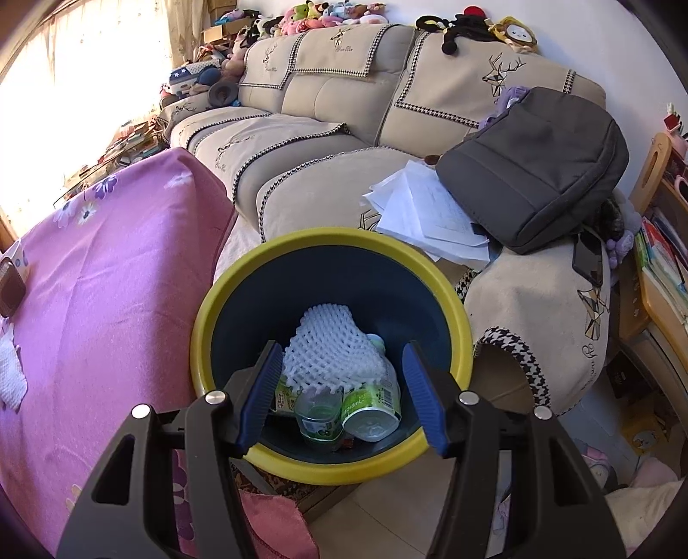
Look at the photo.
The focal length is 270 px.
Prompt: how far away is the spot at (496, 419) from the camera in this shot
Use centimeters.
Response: 6.2

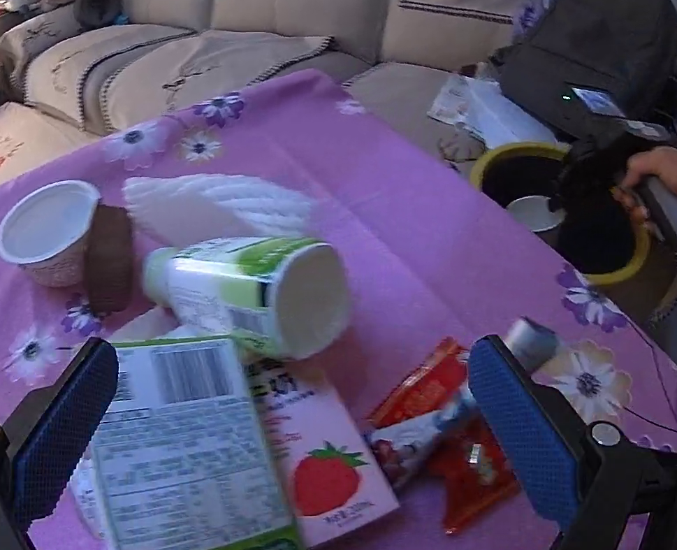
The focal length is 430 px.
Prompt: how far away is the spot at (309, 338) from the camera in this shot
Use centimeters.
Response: 19.1

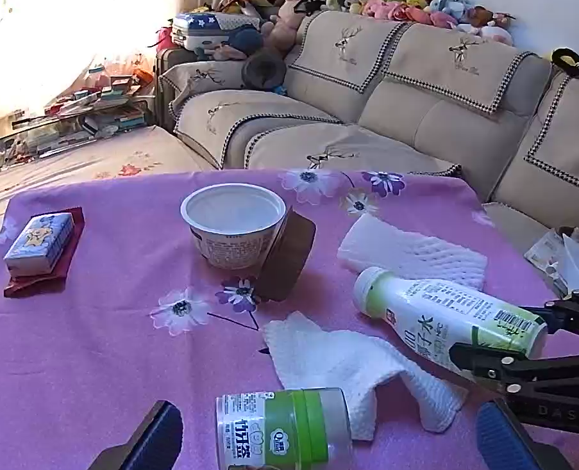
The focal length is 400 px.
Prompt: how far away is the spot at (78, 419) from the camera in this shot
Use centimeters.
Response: 21.2

